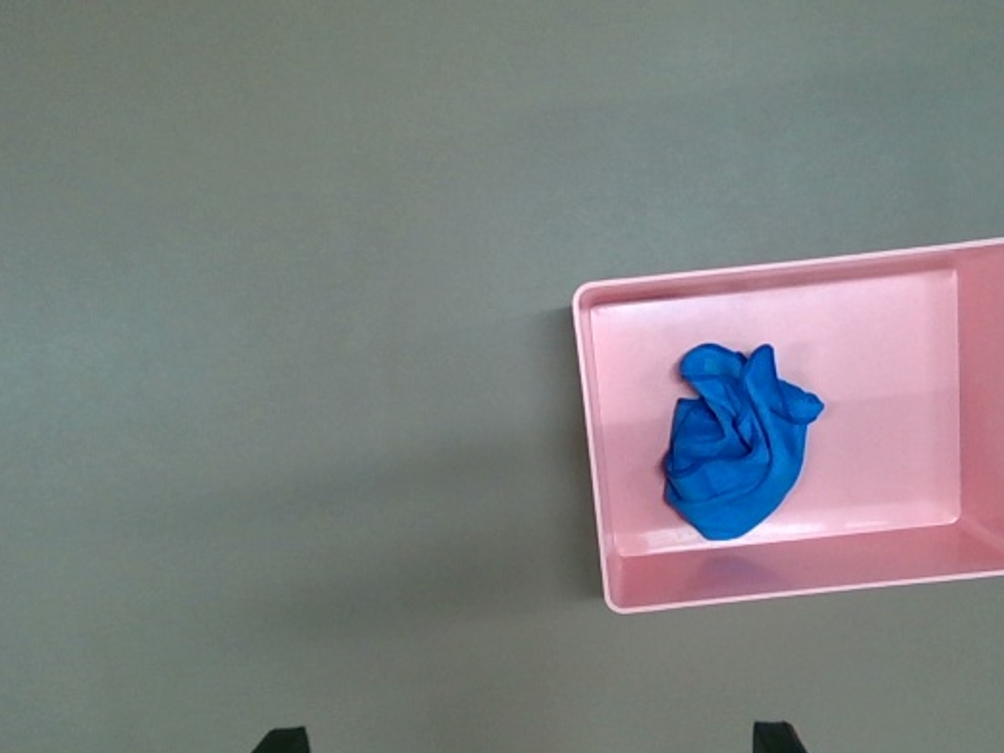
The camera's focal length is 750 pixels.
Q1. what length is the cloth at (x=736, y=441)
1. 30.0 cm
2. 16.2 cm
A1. 2

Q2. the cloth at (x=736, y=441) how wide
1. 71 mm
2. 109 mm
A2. 2

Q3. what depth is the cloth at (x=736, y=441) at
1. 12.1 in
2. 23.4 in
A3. 2

